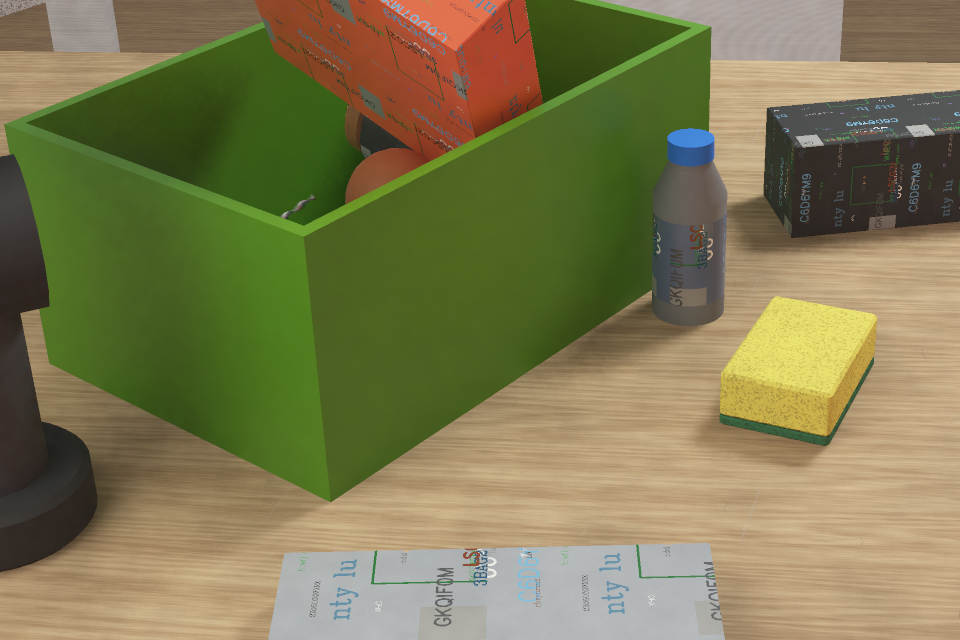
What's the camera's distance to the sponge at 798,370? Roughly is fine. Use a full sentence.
The estimated depth of the sponge at 798,370 from the camera is 1040 millimeters.
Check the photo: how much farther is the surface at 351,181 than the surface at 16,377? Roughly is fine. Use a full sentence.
The surface at 351,181 is more remote from the camera than the surface at 16,377 by 173 millimeters.
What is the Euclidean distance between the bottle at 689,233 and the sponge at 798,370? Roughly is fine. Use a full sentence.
The distance separating the bottle at 689,233 and the sponge at 798,370 is roughly 135 millimeters.
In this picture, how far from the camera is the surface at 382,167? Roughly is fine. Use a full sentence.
From the viewpoint of this photo, the surface at 382,167 is 1103 millimeters away.
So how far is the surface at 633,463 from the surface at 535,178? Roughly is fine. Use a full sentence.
The distance separating the surface at 633,463 and the surface at 535,178 is roughly 183 millimeters.
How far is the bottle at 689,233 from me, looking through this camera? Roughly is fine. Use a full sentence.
The picture puts the bottle at 689,233 at a depth of 1130 millimeters.
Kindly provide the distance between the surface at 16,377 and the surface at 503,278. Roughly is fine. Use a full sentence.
The surface at 503,278 lies at a distance from the surface at 16,377 of about 297 millimeters.
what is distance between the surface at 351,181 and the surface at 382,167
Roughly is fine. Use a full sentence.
A straight line from the surface at 351,181 to the surface at 382,167 would be 25 millimeters long.
